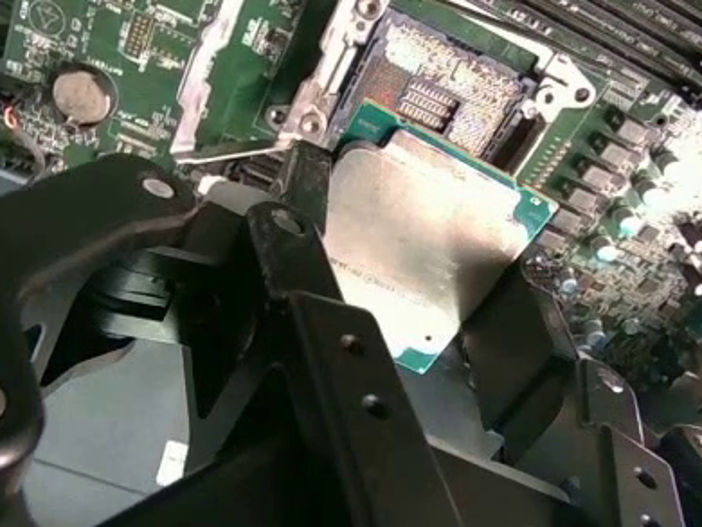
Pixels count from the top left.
From this vantage point, how far off is the point at (x=63, y=78)? (Unit: centimeters)
25.1
Please report the distance between the lens and the point at (x=47, y=234). (Unit: centimeters)
8.8
whats closer to the camera the point at (x=461, y=110) or the point at (x=647, y=455)
point at (x=647, y=455)
closer to camera: the point at (x=684, y=511) or the point at (x=540, y=312)?
point at (x=684, y=511)
What's the z-distance of the point at (x=387, y=51) from the camera? (Unit: centimeters)
24.5
